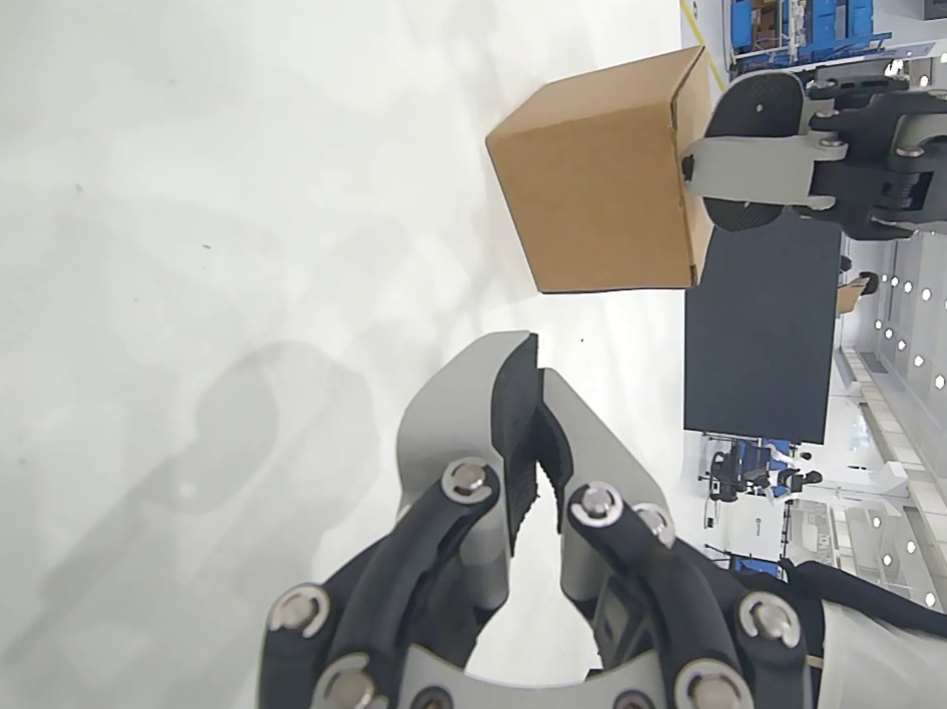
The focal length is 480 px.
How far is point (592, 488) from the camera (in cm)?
8.5
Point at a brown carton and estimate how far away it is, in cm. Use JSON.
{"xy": [585, 160], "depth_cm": 19.8}
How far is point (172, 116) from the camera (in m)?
0.10
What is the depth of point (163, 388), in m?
0.11
